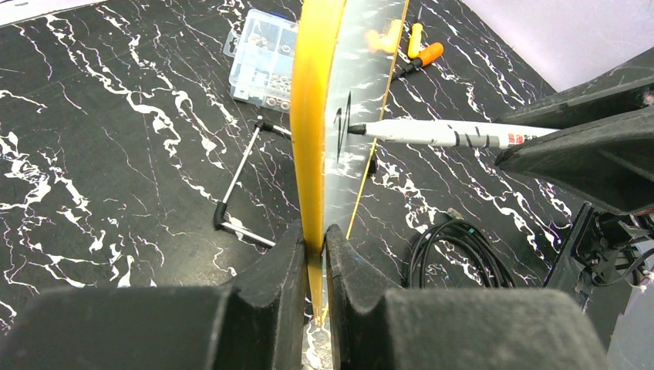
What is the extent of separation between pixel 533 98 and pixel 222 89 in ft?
2.012

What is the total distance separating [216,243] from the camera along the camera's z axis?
361 mm

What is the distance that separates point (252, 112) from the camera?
445 mm

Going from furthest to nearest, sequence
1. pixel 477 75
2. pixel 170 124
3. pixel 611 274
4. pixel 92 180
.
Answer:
pixel 477 75, pixel 611 274, pixel 170 124, pixel 92 180

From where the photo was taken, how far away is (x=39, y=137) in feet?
1.138

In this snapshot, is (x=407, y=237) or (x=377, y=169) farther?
(x=377, y=169)

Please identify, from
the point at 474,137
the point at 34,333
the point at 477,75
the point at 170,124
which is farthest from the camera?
the point at 477,75

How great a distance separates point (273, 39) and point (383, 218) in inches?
11.25

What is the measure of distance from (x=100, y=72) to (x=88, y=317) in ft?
1.531

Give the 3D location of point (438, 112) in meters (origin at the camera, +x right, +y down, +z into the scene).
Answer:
(0.199, -0.129, 0.564)

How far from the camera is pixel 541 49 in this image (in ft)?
2.372

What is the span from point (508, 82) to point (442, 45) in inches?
7.11

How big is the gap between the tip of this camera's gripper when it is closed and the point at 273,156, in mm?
291

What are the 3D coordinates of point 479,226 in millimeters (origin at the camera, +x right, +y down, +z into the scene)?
(235, 56, 492)

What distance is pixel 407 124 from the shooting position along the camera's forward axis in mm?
124

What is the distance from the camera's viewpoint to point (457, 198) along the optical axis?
1.638ft

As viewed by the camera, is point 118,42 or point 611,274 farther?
point 611,274

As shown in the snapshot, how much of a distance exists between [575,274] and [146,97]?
2.194ft

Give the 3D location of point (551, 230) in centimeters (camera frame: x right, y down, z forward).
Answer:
(37.7, 6.8, 53.8)

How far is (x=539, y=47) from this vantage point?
2.374ft

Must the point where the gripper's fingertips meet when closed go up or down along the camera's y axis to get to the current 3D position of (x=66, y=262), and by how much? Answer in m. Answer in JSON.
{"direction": "down", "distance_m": 0.052}

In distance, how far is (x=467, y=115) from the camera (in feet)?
1.924

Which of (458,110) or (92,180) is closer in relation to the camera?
(92,180)

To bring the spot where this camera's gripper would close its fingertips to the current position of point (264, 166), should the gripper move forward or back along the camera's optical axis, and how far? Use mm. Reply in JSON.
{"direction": "forward", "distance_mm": 268}

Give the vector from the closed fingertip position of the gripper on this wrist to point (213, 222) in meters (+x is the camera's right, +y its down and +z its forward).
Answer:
(-0.117, 0.020, 0.221)

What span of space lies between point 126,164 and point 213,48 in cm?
20.8

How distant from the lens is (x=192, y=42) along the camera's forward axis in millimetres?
460
